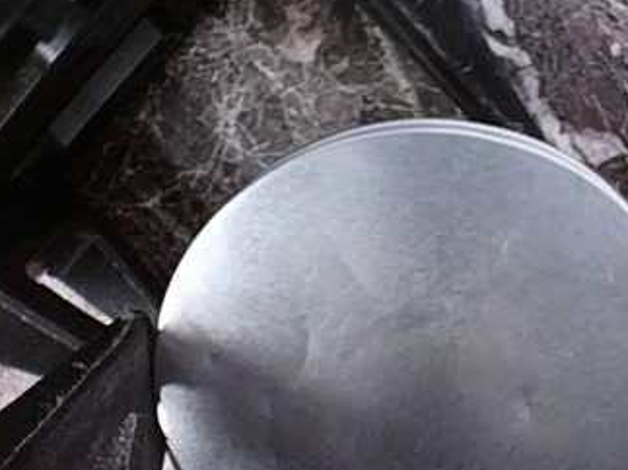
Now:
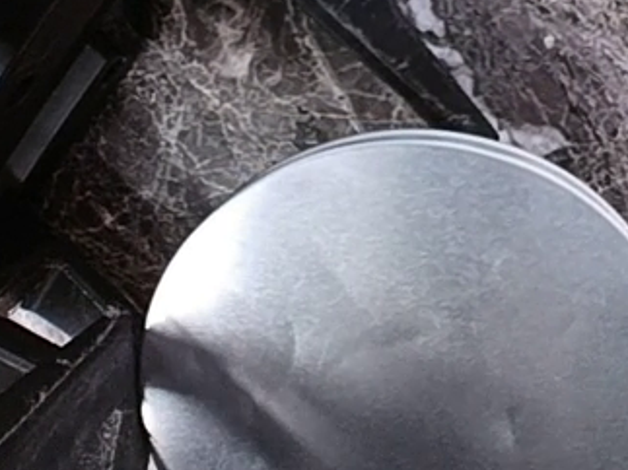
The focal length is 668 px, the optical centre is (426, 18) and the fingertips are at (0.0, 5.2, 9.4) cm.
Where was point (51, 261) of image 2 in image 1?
[84, 231]
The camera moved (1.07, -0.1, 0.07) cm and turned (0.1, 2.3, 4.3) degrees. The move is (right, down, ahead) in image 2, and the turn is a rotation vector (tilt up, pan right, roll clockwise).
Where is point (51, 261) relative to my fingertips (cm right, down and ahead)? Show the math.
Match in image 1: (84, 231)
Lens distortion: too large to triangulate
Depth by eye ≈ 13.1 cm
Right of the camera ≈ -8.7 cm
Down from the camera ≈ 5.6 cm
From the fingertips = (right, down, depth) - fingertips = (-8.7, 5.6, 13.1) - (0.0, 5.2, 9.4) = (-8.7, 0.4, 3.7) cm
Between the fingers? no
